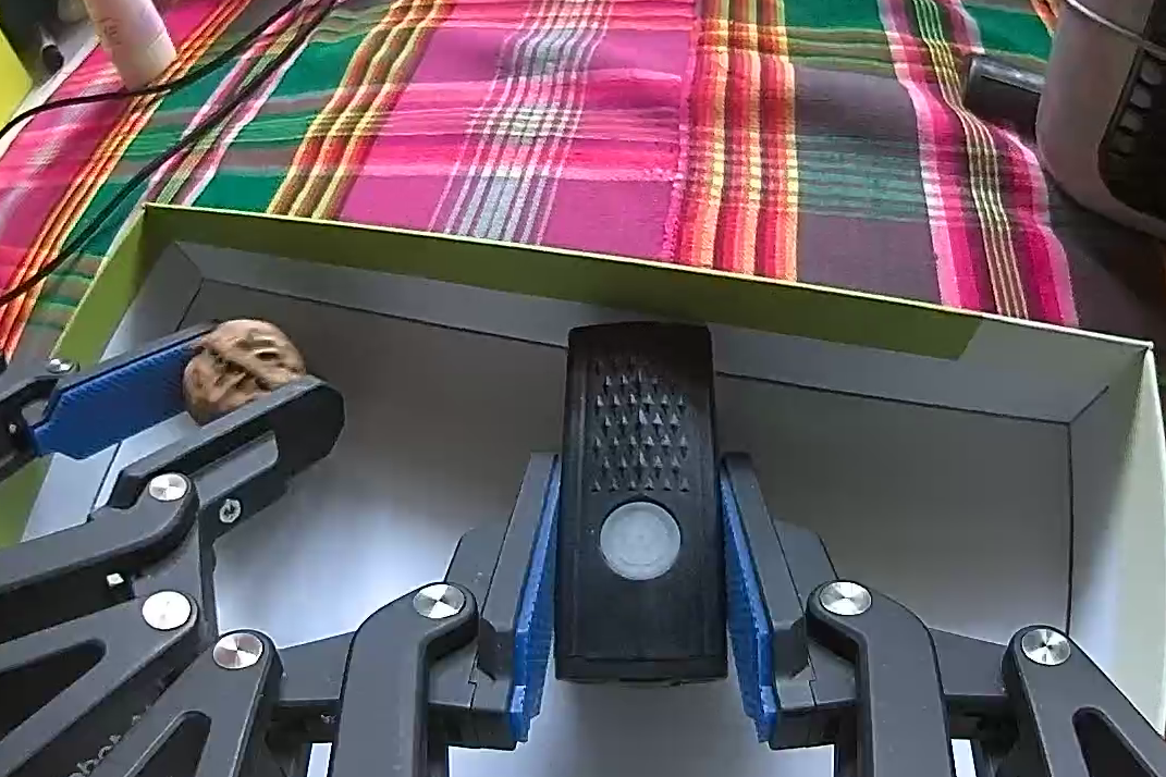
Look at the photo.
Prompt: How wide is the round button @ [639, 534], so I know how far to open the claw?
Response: 13 millimetres

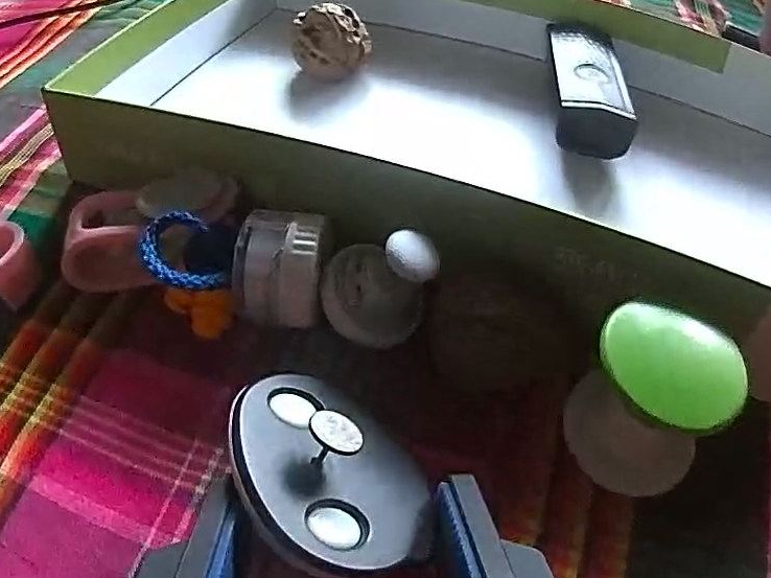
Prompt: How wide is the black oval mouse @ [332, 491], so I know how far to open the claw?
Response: 43 millimetres

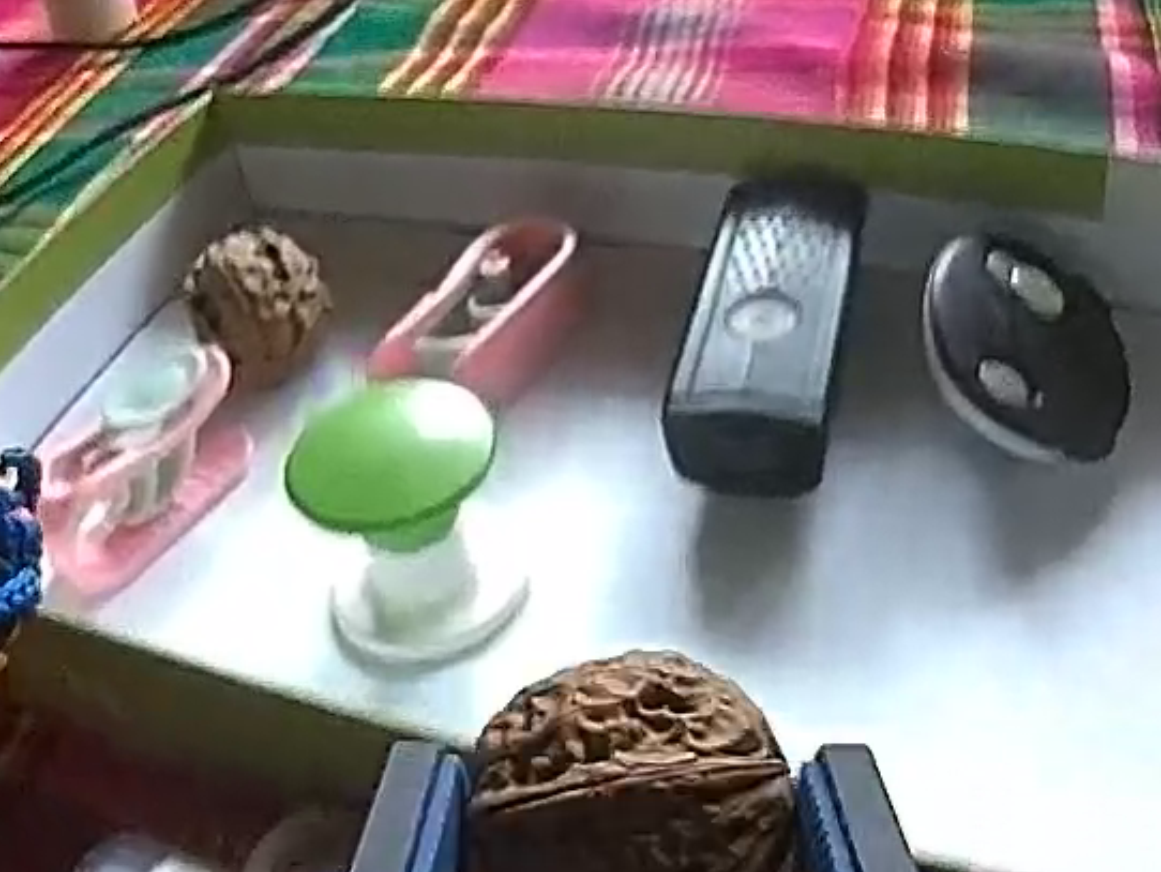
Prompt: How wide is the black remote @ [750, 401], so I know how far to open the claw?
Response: 26 millimetres

